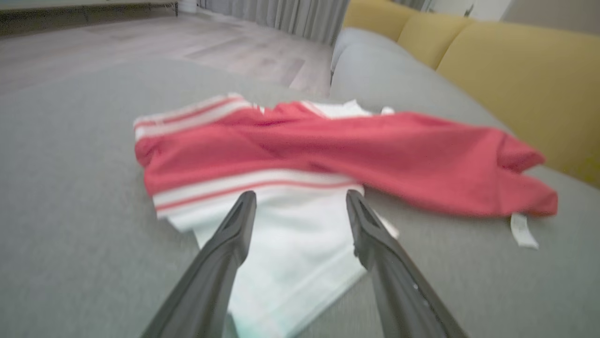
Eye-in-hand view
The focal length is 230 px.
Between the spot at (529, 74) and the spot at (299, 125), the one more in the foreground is the spot at (299, 125).
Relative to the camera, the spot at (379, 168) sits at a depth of 202mm.
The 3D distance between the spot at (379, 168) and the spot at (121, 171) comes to 208mm.
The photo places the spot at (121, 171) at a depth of 171mm.
